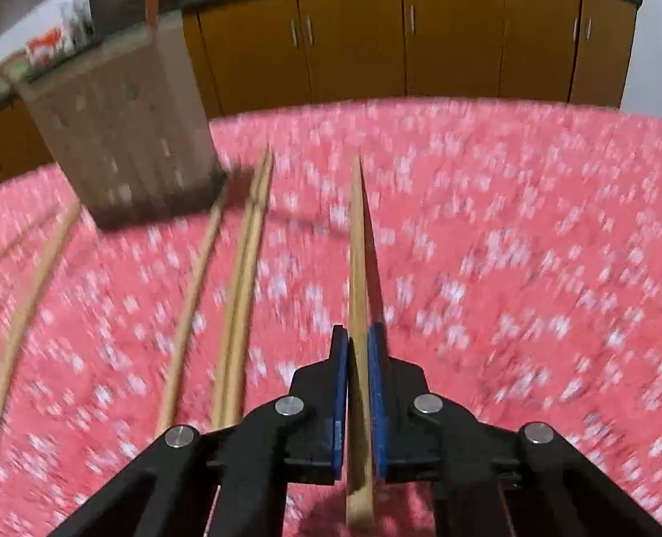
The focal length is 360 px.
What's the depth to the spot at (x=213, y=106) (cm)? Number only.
130.6

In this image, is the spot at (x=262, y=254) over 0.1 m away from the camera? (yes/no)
yes

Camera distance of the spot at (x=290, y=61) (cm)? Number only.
118.1

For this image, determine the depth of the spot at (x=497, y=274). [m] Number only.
0.189

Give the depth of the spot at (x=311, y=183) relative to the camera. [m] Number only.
0.270

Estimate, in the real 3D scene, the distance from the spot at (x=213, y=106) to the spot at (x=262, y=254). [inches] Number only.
52.6

